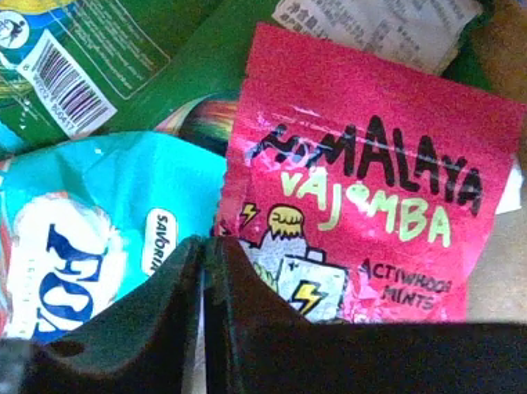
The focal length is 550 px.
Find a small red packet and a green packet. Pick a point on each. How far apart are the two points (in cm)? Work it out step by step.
Small red packet: at (370, 163), depth: about 16.2 cm
Green packet: at (65, 57), depth: about 18.1 cm
Offset across the image: about 10.3 cm
Depth offset = 18.1 - 16.2 = 1.9 cm
Total distance = sqrt(offset across the image^2 + depth offset^2) = sqrt(10.3^2 + 1.9^2) = 10.5 cm
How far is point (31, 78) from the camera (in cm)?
18.2
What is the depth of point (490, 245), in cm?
19.9
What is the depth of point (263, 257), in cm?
16.1
